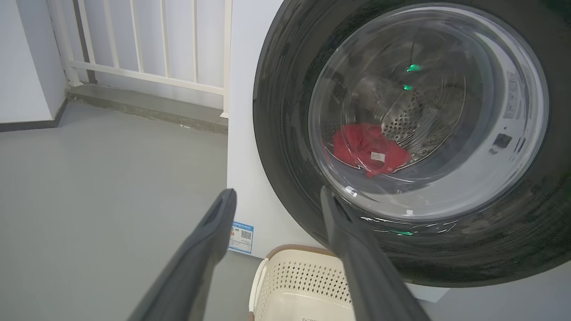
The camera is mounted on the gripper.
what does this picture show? a gripper's view of a front-loading washer with a red item inside and a pale laundry basket below it.
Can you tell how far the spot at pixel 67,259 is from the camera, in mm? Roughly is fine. 494 mm
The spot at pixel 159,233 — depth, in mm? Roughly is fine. 605 mm
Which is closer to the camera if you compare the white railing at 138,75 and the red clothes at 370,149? The red clothes
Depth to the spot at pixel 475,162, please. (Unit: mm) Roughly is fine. 367 mm
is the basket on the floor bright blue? no, it's cream coloured.
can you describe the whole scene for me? a front-loading washing machine with a round, dark-rimmed door stands on a grey floor, with something red inside the drum. a cream basket with holes in it sits in front of the machine, and a white railing runs along the wall at the upper left. two dark gripper fingers reach in from the bottom.
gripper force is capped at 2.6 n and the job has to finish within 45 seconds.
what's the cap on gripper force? the gripper force is capped at 2.6 n.
